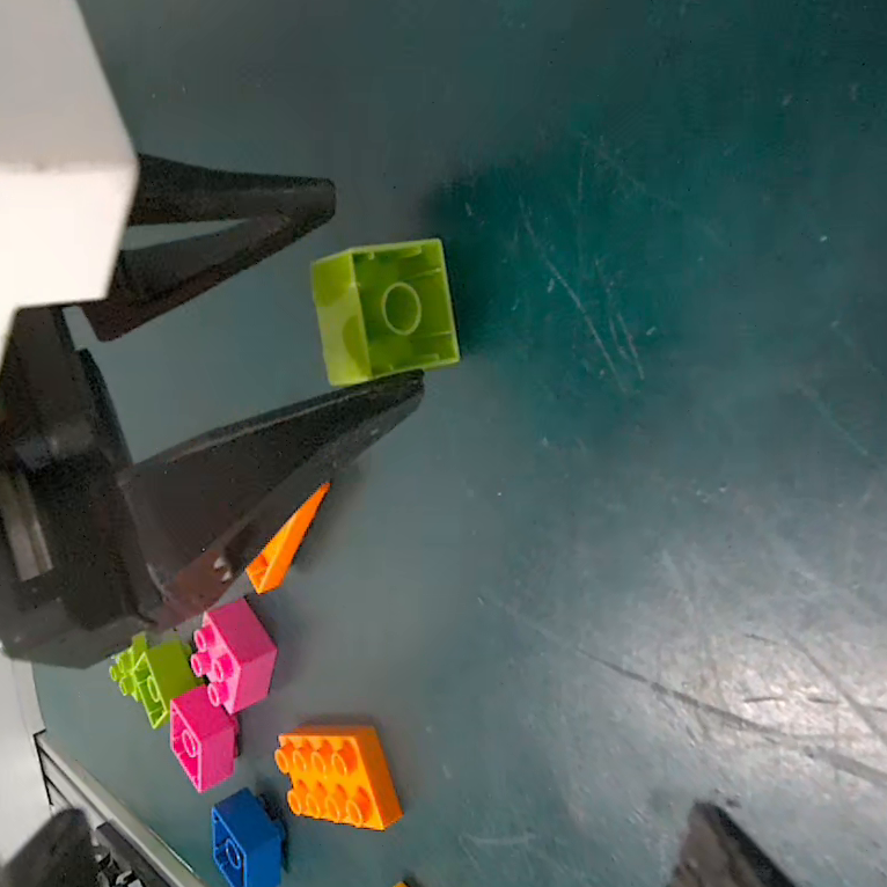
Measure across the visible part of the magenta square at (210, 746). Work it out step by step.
Actual span: about 4.4 cm
Edges: (180, 695), (228, 775)
Span in the image = sqrt((228 - 180)^2 + (775 - 695)^2) = 93 px
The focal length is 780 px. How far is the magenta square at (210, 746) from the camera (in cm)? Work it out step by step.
Distance = focal length * actual span / span in the image = 780 * 4.4 / 93 = 36.9 cm
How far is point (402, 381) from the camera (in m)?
0.204
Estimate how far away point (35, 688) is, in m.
0.800
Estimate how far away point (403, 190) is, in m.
0.224
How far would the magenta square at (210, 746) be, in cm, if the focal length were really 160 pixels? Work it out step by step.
Distance = focal length * actual span / span in the image = 160 * 4.4 / 93 = 7.6 cm
